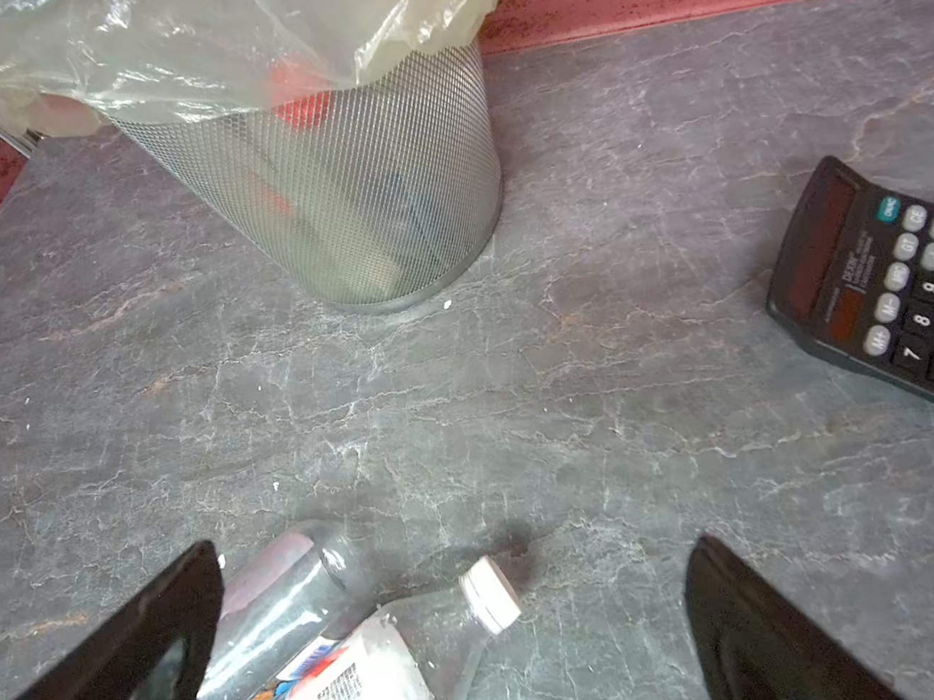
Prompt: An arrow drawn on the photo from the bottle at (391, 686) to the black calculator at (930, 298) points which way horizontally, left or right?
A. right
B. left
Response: A.

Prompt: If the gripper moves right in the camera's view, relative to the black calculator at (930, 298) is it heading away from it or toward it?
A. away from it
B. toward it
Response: B.

